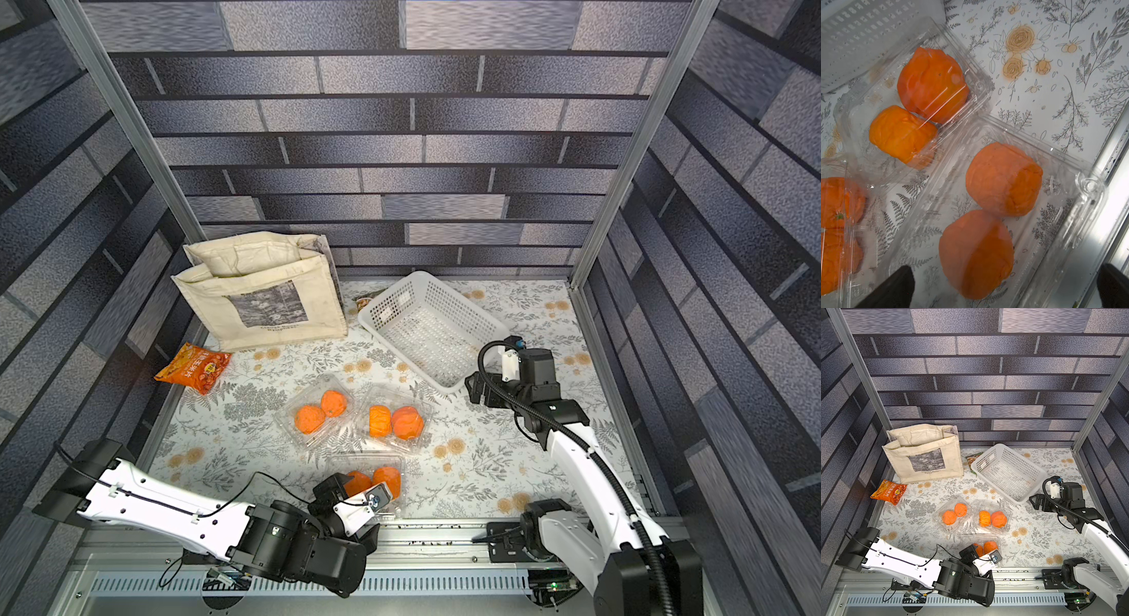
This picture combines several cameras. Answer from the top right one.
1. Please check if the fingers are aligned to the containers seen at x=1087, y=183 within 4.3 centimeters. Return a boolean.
false
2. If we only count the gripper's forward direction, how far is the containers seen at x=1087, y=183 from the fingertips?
3.9 inches
